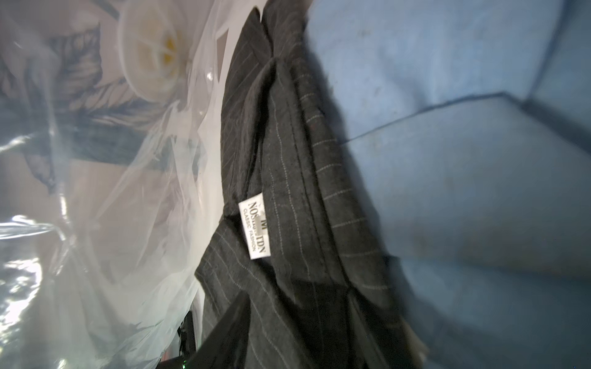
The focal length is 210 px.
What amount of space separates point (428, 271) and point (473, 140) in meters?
0.042

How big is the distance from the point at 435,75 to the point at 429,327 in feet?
0.258

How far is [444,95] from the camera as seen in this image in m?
0.067

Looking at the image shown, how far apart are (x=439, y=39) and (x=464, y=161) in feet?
0.125

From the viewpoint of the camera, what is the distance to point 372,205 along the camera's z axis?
0.286ft

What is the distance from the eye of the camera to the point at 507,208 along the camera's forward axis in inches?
2.23

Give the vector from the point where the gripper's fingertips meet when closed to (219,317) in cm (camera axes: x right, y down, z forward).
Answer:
(-6.0, 4.7, 6.6)

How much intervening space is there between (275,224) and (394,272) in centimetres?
5.7

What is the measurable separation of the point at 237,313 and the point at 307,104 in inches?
3.65

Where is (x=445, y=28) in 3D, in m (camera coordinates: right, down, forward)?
(0.048, -0.046, 0.066)

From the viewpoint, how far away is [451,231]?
0.066m

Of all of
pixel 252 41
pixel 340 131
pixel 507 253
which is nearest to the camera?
pixel 507 253

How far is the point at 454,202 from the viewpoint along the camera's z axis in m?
0.066

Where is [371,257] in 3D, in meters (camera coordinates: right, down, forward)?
(0.030, 0.027, 0.081)

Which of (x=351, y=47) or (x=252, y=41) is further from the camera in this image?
(x=252, y=41)

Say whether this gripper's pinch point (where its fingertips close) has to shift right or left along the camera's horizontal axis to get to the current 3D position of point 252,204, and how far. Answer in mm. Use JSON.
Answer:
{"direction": "left", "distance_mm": 29}

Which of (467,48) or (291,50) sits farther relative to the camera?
(291,50)

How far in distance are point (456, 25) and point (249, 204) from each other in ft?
0.418

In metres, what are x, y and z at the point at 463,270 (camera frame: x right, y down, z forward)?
(0.052, 0.025, 0.064)

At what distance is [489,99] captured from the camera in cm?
5.8

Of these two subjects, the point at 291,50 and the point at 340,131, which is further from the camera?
the point at 291,50

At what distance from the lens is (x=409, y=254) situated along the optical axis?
7.6 centimetres

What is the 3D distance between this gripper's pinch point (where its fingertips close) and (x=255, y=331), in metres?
0.035

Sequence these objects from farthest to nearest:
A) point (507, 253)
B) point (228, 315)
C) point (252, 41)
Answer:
1. point (252, 41)
2. point (228, 315)
3. point (507, 253)

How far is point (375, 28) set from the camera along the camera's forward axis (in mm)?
87

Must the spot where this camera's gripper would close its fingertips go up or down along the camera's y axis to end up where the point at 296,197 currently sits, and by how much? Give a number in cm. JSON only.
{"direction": "up", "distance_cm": 4.4}

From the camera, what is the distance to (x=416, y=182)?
7.5 cm
